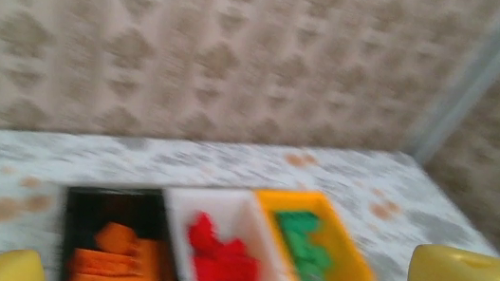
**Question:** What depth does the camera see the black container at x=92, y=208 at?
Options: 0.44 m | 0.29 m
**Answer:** 0.44 m

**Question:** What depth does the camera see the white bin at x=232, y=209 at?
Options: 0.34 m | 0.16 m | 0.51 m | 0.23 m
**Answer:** 0.51 m

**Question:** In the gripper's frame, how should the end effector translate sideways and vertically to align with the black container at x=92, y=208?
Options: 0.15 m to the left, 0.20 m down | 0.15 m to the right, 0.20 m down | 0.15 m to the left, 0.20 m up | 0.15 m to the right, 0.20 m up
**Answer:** 0.15 m to the left, 0.20 m down

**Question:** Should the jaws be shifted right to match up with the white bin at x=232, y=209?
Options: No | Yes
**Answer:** Yes

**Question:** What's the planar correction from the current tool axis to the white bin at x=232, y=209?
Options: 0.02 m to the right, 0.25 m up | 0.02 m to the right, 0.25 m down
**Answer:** 0.02 m to the right, 0.25 m down

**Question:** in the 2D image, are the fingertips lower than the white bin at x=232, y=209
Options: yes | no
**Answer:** yes

